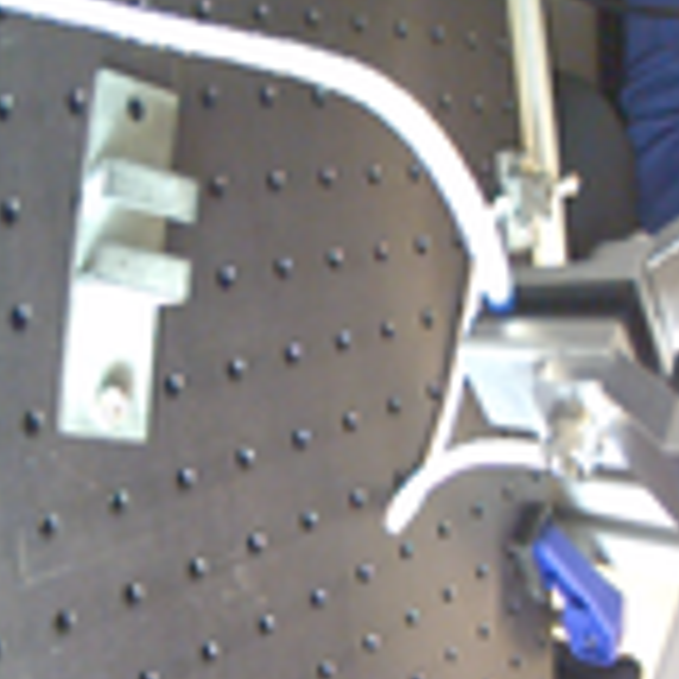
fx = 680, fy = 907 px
1. Q: distance between the surface at (x=301, y=656) and the surface at (x=498, y=479)?
approx 5.1 inches
2. the depth at the surface at (x=441, y=593)?
Approximately 12.2 inches.
3. Please determine how far apart the surface at (x=352, y=644) and the surface at (x=593, y=536) are.
I get 6.5 inches.
4. Distance between the surface at (x=199, y=618) and the surface at (x=149, y=92) please
5.5 inches or so.
5. From the camera, how far is the surface at (x=498, y=479)?
It's roughly 13.2 inches from the lens.
6. Which of these is closer to the viewer: the surface at (x=301, y=656) or the surface at (x=593, y=536)?
Pretty sure it's the surface at (x=301, y=656).
7. From where this photo was taken, how far away is the surface at (x=352, y=644)?
Approximately 10.8 inches.
